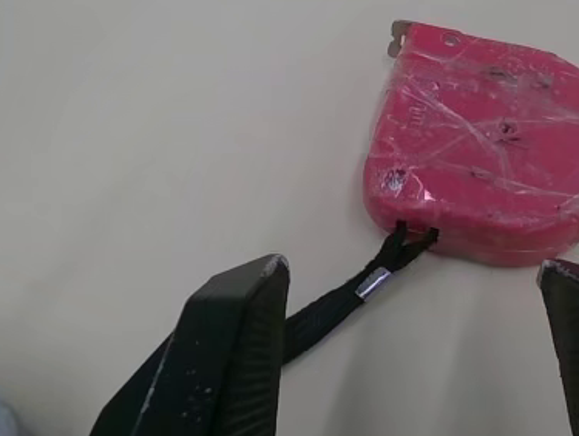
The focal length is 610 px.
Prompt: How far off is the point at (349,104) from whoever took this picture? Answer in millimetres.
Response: 165

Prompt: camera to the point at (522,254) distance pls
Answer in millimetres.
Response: 129

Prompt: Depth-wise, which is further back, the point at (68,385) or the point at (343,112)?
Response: point at (343,112)

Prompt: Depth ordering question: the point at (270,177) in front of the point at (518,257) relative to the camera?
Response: no

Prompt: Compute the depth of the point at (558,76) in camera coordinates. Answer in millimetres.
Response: 145

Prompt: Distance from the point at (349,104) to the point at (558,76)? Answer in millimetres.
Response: 55

